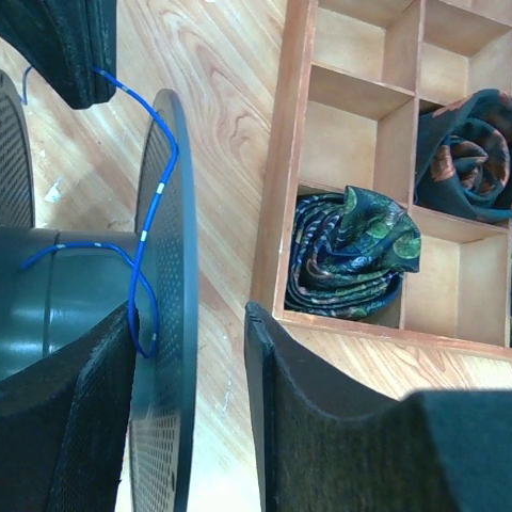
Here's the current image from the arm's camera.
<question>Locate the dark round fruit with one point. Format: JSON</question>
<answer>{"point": null}</answer>
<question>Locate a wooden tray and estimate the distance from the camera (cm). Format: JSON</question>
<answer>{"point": [286, 160], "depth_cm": 30.2}</answer>
